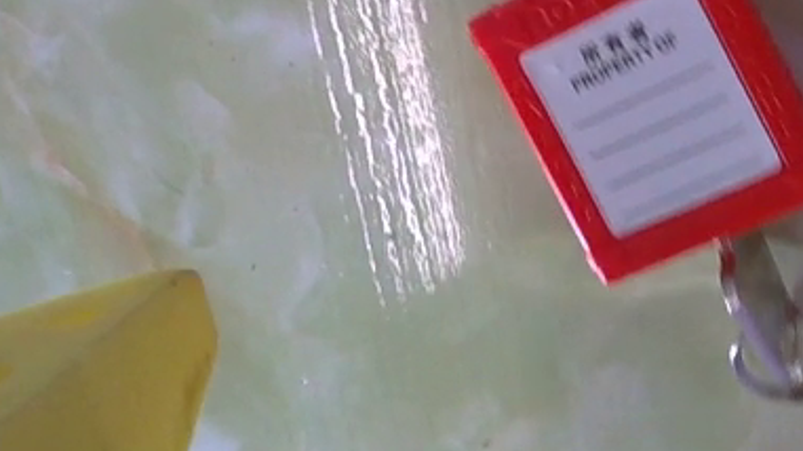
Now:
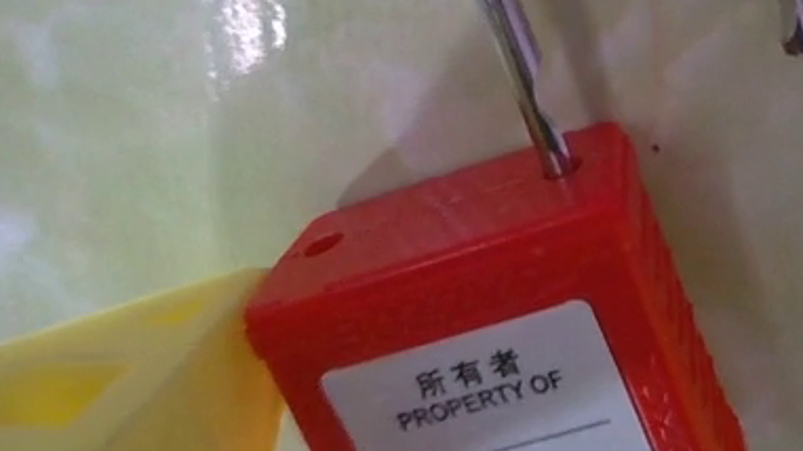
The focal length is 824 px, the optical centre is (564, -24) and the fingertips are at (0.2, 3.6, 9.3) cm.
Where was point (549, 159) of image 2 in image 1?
out of view
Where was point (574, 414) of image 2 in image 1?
[687, 62]
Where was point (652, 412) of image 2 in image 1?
[737, 52]
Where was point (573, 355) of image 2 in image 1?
[681, 20]
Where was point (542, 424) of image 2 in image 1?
[667, 73]
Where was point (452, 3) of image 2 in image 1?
out of view
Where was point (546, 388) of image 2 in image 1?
[666, 47]
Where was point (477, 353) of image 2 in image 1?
[618, 26]
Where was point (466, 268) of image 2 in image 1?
out of view
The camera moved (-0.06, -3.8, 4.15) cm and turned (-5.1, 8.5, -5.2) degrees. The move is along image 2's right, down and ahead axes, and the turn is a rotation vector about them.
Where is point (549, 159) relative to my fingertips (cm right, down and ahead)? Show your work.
Match in image 1: out of view, so can't triangulate
Depth by eye: about 8.4 cm
Right of the camera = (x - centre x) * depth / focal length = (549 - 564) * 8.4 / 824 = -0.2 cm
Down from the camera = (y - centre y) * depth / focal length = (159 - (-24)) * 8.4 / 824 = 1.9 cm
From the fingertips = (right, down, depth) - fingertips = (-0.2, 1.9, 8.4) - (0.2, 3.6, 9.3) = (-0.4, -1.7, -0.9) cm
If I closed now, would that point be between the fingertips? no
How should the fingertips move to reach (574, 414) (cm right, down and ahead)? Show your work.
Match in image 1: (687, 62)
Lens distortion: small
With the camera's turn undone = (687, 62) rotated by (5.1, -8.5, 5.2) degrees = (559, -7)
Shift in y = -7 - 414 = -421 px
Pixels from centre = -7 - (-24) = 17 px
Depth = (focal length * move down - pixels from centre * move ahead) / shift = (824 * (-3.8) - 17 * 4.15) / (-421) = (-3131.2 - 70.55) / (-421) = -3201.75 / (-421) = 7.6 cm
Right of the camera = (x - centre x) * depth / focal length = (574 - 564) * 7.6 / 824 = 0.1 cm
Down from the camera = (y - centre y) * depth / focal length = (414 - (-24)) * 7.6 / 824 = 4.0 cm
From the fingertips = (right, down, depth) - fingertips = (0.1, 4.0, 7.6) - (0.2, 3.6, 9.3) = (-0.1, 0.4, -1.7) cm
If I closed now, would that point be between the fingertips? yes
